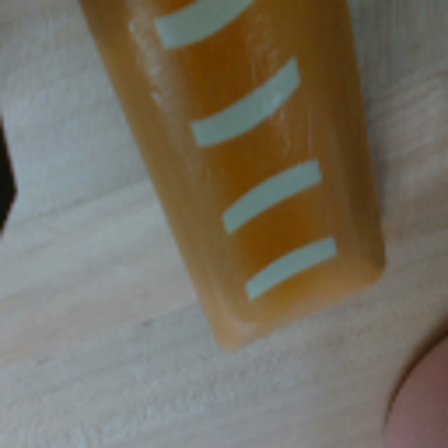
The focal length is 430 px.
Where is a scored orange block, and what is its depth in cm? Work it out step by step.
Pixel: (246, 117)
Edge pixels: (152, 178), (360, 95)
Span in the image = sqrt((360 - 152)**2 + (178 - 95)**2) = 224 px
Actual span ~ 5.0 cm
Depth = focal length * actual span / span in the image = 430 * 5.0 / 224 = 9.6 cm
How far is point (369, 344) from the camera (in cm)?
14.7
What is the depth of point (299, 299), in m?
0.109
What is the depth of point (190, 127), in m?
0.092
